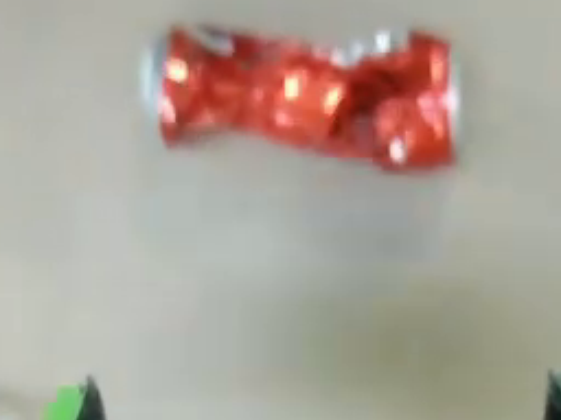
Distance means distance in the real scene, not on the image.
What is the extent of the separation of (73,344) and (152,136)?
0.100 metres

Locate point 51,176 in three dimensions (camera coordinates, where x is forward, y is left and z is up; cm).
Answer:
(35.0, 10.4, 1.5)

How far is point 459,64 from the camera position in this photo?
334mm

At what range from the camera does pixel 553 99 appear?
329mm

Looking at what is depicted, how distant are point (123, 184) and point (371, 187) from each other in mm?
108

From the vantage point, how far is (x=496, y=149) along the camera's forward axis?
1.085ft

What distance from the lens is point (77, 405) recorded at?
0.131 meters

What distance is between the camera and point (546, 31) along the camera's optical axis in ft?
1.084

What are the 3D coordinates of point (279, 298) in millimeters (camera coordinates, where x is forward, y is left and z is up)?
(338, 1, -38)

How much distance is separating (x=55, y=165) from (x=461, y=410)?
20.9 cm

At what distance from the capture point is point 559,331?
32.5 cm

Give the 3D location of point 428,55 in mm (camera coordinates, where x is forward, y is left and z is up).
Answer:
(290, -55, 58)

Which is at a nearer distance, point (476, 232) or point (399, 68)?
point (399, 68)

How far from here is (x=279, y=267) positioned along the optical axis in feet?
1.109

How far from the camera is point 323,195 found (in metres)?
0.337

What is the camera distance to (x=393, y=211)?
1.096 feet

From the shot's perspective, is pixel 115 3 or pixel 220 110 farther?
pixel 115 3

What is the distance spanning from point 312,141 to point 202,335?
3.92 inches

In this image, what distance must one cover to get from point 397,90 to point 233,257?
10.2cm

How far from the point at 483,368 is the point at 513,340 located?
0.018 m
